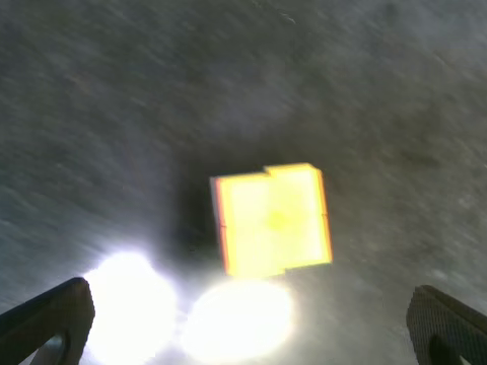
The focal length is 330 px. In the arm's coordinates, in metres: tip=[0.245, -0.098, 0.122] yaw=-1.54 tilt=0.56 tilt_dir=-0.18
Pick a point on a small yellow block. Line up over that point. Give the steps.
Small yellow block: at (273, 220)
Spot straight below the gripper: (235, 254)
Offset right in the image ≈ 0.019 m
Offset up in the image ≈ 0.017 m
Image right, in the arm's axes = (cos(yaw), sin(yaw)) = (cos(-1.54), sin(-1.54)) = (0.031, -1.000)
Image up, in the arm's axes = (-sin(yaw), cos(yaw)) = (1.000, 0.031)
Move = offset right × image right + offset up × image up = 0.019 × (0.031, -1.000) + 0.017 × (1.000, 0.031) = (0.018, -0.018) m
Target = tip + move = (0.245, -0.098) + (0.018, -0.018) = (0.263, -0.116) m
Distance to move = √(0.018² + (-0.018)²) = 0.025 m
Already lined up (within 0.02 m)? 0.025 ≥ 0.02, so no
